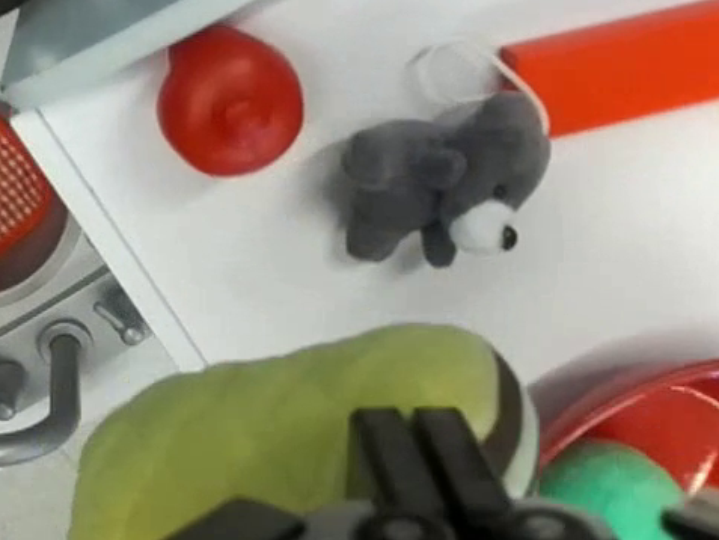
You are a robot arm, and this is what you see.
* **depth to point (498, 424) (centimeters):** 18.0
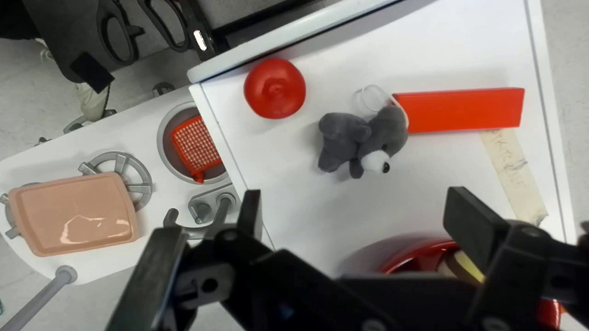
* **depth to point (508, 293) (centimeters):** 8.0
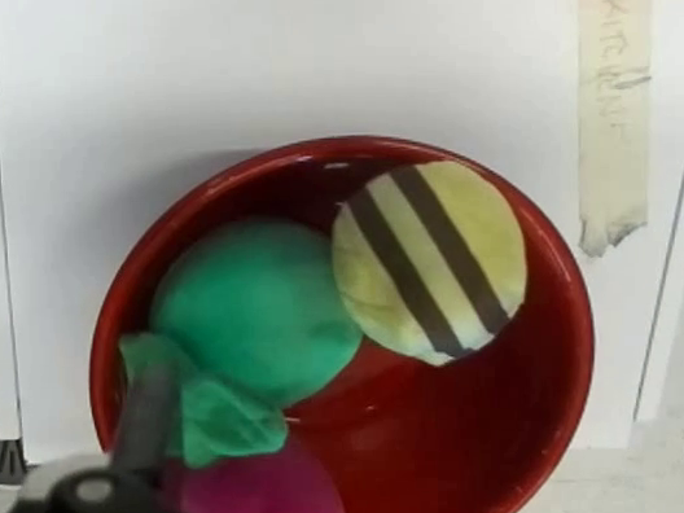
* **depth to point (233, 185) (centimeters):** 27.0
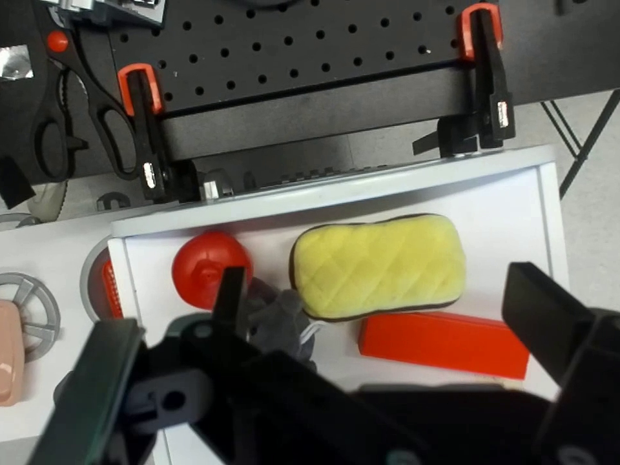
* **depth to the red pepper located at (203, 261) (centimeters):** 22.6
